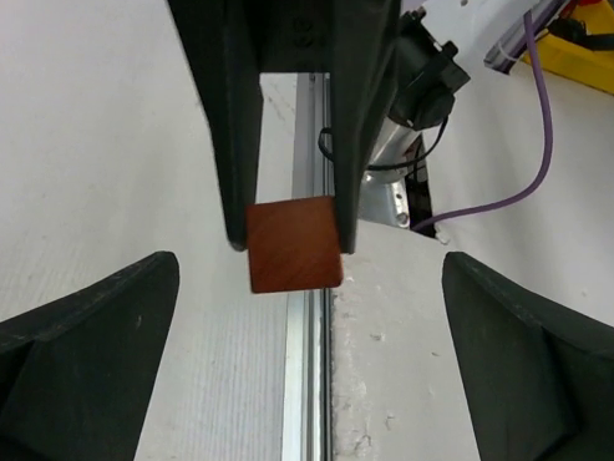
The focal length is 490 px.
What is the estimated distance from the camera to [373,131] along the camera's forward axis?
0.180m

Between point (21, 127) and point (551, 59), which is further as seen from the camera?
point (551, 59)

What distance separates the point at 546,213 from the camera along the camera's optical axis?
24.97 inches

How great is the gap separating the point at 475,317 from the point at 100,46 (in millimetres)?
522

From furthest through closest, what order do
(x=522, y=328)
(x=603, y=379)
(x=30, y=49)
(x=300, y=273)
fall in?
(x=30, y=49)
(x=300, y=273)
(x=522, y=328)
(x=603, y=379)

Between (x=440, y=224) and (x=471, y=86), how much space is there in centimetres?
30.5

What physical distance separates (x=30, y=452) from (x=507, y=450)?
0.096 meters

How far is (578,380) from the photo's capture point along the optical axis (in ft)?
0.259

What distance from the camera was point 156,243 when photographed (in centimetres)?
42.4

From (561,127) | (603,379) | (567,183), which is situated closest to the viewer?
(603,379)

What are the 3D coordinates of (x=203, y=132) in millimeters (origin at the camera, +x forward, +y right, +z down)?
(506, -107, -102)

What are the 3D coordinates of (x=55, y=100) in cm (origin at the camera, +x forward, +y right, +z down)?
(46.5, -23.9, -12.4)

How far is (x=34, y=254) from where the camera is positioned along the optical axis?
15.15 inches

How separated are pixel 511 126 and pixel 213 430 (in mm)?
600

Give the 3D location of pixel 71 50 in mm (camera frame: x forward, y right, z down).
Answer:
(503, -244, -187)

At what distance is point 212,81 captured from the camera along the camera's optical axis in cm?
15.5

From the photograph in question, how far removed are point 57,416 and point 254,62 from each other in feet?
0.423

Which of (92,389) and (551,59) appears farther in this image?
(551,59)

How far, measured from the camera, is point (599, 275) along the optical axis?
60.5 cm

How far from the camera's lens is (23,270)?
376 millimetres

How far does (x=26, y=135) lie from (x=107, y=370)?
1.314ft

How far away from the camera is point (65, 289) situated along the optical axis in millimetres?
379

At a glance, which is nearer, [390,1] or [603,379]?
[603,379]
